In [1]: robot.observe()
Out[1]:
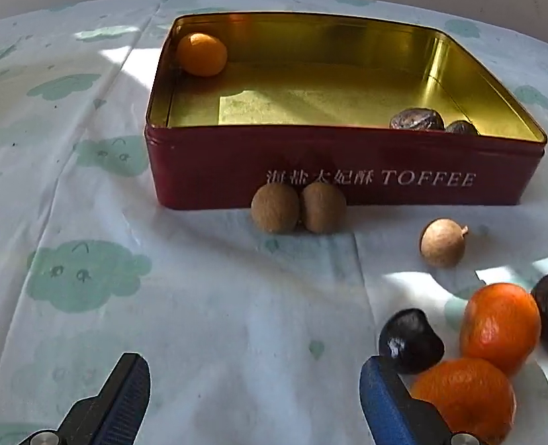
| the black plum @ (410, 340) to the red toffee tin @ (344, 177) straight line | 93 mm. |
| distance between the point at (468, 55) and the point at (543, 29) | 562 mm. |
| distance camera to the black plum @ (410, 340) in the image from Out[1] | 148 mm. |
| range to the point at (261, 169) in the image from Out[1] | 199 mm. |
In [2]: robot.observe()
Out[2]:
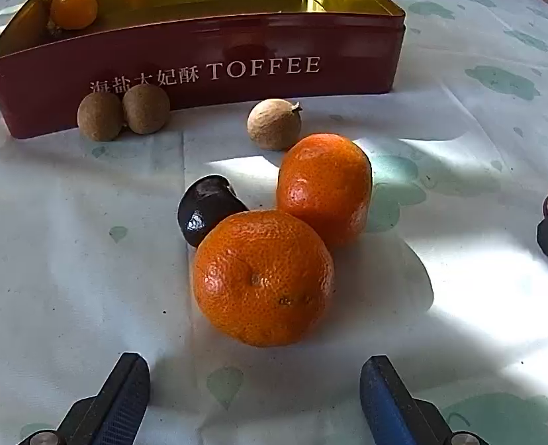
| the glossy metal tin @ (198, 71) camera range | 197 mm. |
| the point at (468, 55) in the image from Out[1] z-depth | 283 mm. |
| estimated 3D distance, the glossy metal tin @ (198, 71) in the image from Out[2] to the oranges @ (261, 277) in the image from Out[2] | 132 mm. |
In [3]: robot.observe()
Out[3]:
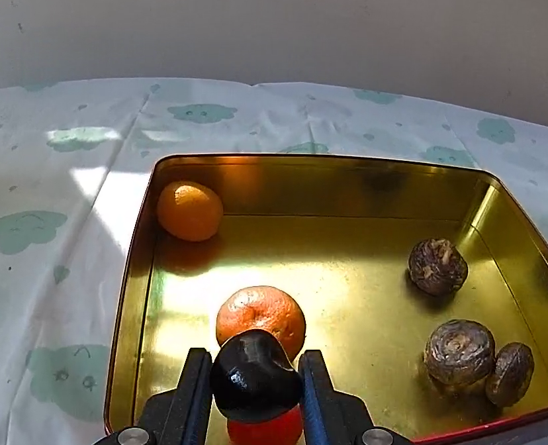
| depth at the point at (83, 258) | 236 mm. |
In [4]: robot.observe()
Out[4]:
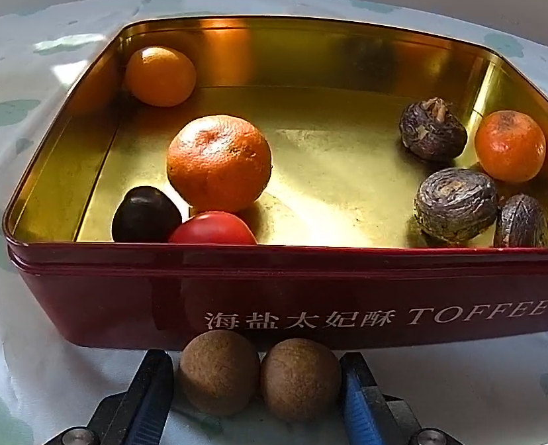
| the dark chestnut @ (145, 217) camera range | 139 mm. |
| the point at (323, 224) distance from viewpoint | 171 mm. |
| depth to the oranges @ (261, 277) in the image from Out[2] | 109 mm. |
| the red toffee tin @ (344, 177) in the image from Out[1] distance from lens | 209 mm. |
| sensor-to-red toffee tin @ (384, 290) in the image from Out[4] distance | 106 mm. |
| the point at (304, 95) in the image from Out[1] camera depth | 304 mm. |
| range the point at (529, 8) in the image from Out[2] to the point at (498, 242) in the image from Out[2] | 541 mm. |
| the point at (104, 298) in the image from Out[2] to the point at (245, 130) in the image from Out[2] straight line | 108 mm. |
